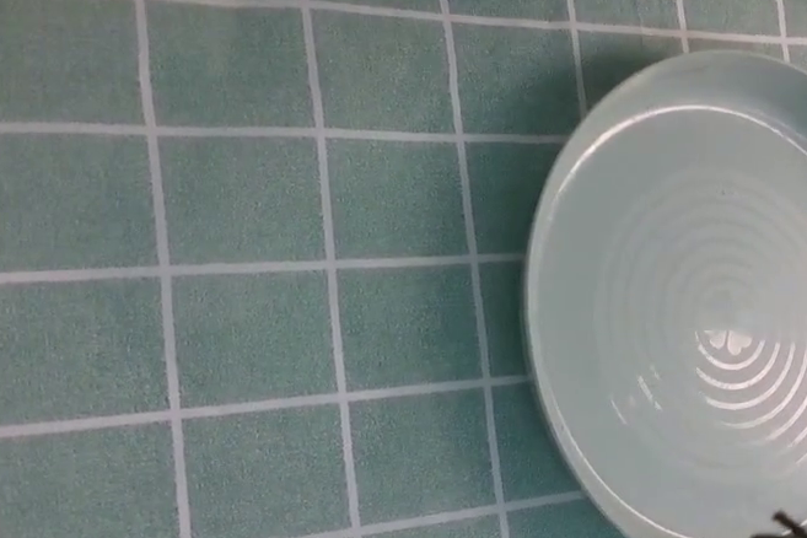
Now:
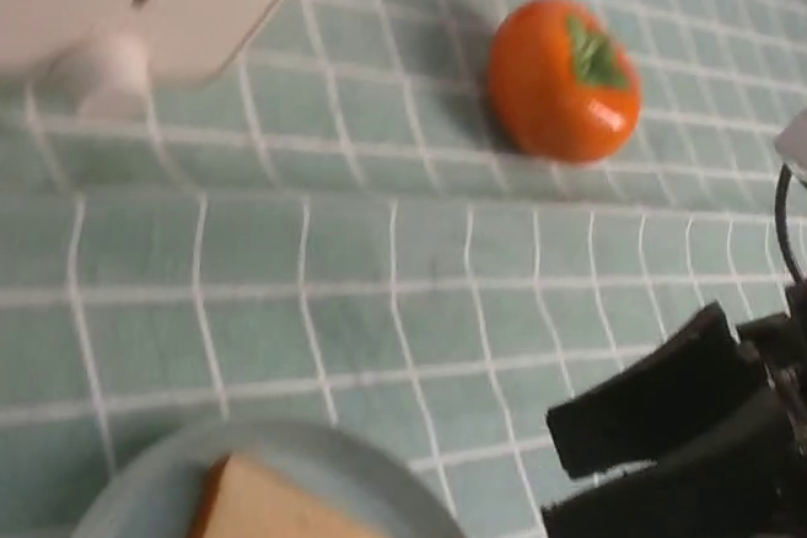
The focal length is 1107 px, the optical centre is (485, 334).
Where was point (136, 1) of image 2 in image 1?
out of view
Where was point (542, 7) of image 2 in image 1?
out of view
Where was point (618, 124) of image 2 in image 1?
out of view
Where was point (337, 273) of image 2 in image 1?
out of view
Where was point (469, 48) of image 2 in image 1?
out of view
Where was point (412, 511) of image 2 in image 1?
out of view
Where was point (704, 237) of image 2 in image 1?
out of view
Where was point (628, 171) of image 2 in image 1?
out of view
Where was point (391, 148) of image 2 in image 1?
out of view
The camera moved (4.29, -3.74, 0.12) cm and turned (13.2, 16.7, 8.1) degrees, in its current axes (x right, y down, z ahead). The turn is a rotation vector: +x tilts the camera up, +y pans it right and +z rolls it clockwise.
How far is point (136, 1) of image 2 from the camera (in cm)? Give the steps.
Same point in image 1: out of view, so can't triangulate
Estimated depth ≈ 36.7 cm
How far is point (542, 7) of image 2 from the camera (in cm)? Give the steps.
Same point in image 1: out of view, so can't triangulate
Estimated depth ≈ 57.7 cm
